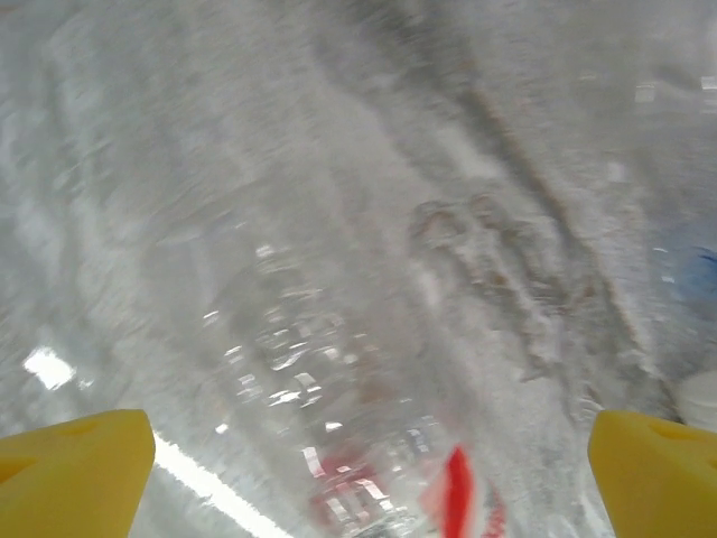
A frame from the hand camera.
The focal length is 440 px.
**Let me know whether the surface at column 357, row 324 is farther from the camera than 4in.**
yes

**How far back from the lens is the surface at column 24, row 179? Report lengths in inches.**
about 6.5in

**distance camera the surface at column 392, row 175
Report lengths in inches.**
about 7.8in

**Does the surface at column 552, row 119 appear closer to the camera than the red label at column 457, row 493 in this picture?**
no

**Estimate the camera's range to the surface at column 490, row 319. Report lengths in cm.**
about 21.1cm

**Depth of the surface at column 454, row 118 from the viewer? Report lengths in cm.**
about 20.3cm

